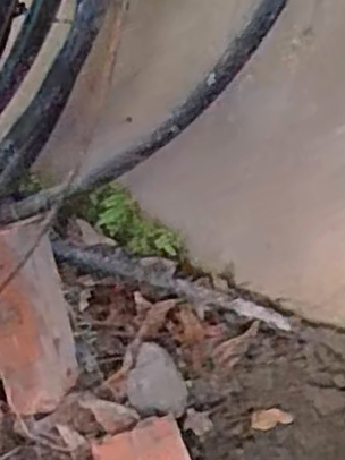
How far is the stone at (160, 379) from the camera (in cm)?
88.6
